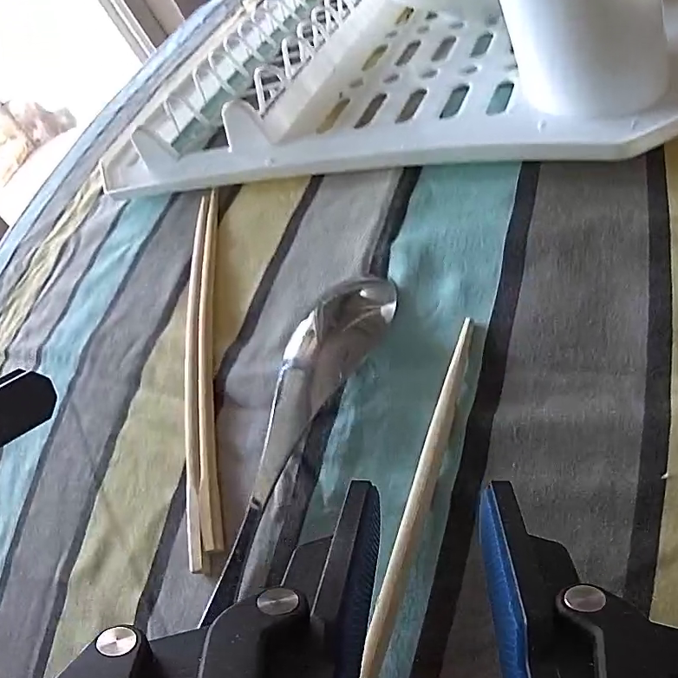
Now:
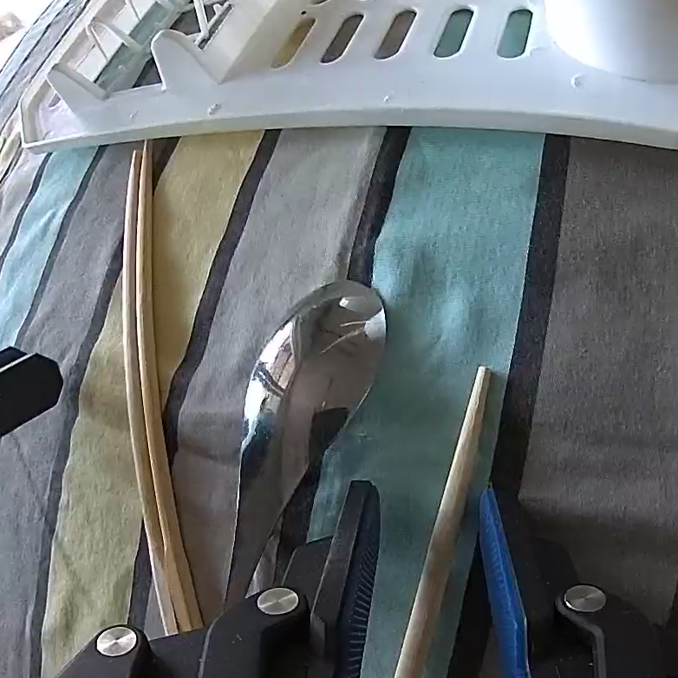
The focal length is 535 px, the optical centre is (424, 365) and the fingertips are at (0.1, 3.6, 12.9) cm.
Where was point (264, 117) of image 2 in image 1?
[310, 164]
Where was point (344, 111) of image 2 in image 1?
[369, 156]
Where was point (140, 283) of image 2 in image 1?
[204, 288]
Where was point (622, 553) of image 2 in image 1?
[585, 453]
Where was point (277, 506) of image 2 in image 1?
[301, 433]
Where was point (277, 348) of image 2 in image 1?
[307, 327]
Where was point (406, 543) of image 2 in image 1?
[404, 452]
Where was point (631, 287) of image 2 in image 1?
[585, 261]
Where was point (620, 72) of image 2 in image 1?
[573, 114]
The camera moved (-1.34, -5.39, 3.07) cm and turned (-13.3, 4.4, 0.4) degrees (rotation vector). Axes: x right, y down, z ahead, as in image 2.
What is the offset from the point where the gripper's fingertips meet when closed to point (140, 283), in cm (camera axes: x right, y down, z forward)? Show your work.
Match in image 1: (204, 288)
Lens distortion: noticeable, but triangulation still works here
With the camera's turn undone = (204, 288) rotated by (13.3, -4.4, -0.4) degrees = (137, 151)
Parallax in y = 151 - 283 = -132 px
Pixels from centre = 151 - 365 = -214 px
Depth = (focal length * move down - pixels from centre * move ahead) / parallax = (535 * (-5.39) - (-214) * 3.07) / (-132) = (-2883.65 - (-656.98)) / (-132) = -2226.67 / (-132) = 16.9 cm
Right of the camera: about -10.1 cm
Down from the camera: about -2.9 cm
From the fingertips = (right, down, depth) - fingertips = (-10.1, -2.9, 16.9) - (0.1, 3.6, 12.9) = (-10.2, -6.5, 4.0) cm
If I closed now, would that point be between the fingertips? no
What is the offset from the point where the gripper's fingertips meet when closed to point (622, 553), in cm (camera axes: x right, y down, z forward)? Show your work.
Match in image 1: (585, 453)
Lens distortion: noticeable, but triangulation still works here
With the camera's turn undone = (585, 453) rotated by (13.3, -4.4, -0.4) degrees = (540, 326)
Parallax in y = 326 - 553 = -227 px
Pixels from centre = 326 - 365 = -39 px
Depth = (focal length * move down - pixels from centre * move ahead) / parallax = (535 * (-5.39) - (-39) * 3.07) / (-227) = (-2883.65 - (-119.73)) / (-227) = -2763.92 / (-227) = 12.2 cm
Right of the camera: about 5.0 cm
Down from the camera: about 4.7 cm
From the fingertips = (right, down, depth) - fingertips = (5.0, 4.7, 12.2) - (0.1, 3.6, 12.9) = (4.9, 1.1, -0.7) cm
If I closed now, would that point be between the fingertips? maybe
